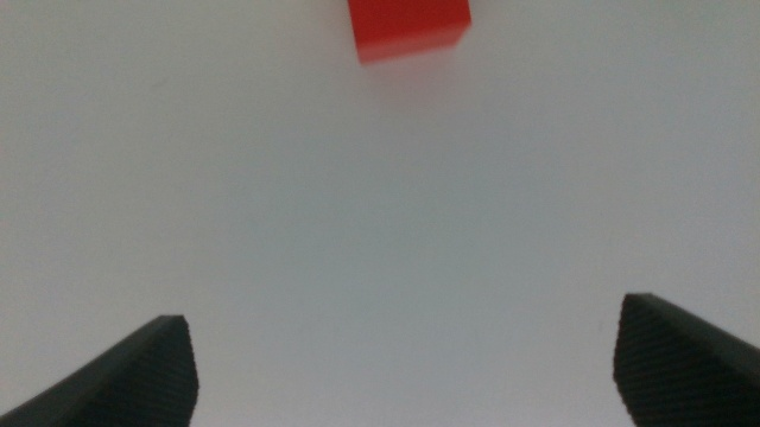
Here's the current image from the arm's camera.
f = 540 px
- The red cube at (407, 27) — how much sideways and how much up or down to line up?
(1) right by 1 cm and up by 6 cm (2) right by 1 cm and down by 6 cm
- 1
- Along the gripper's forward direction, how far do the fingertips have left to the red cube at (407, 27)?
(1) 7 cm (2) 14 cm
- 2
